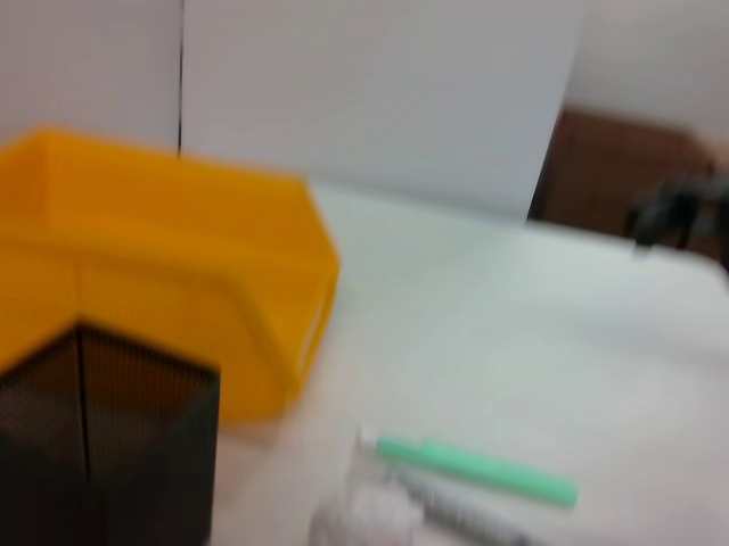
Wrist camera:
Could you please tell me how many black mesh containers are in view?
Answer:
Just one
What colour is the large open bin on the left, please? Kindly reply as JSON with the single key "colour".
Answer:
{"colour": "yellow"}
Estimate the true distance between the spot at [478, 469] and the yellow bin at [172, 262]. I need it in centimeters.
Answer:
22.1
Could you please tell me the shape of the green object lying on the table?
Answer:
Long and thin, like a stick
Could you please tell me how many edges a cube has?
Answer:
A cube has twelve edges.
Find the distance between the pen holder at [104, 445] and the camera. I need it in centimeters.
Answer:
33.9
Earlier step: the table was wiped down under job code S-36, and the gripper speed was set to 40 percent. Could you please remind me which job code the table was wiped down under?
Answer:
The table was wiped down under job code S-36.
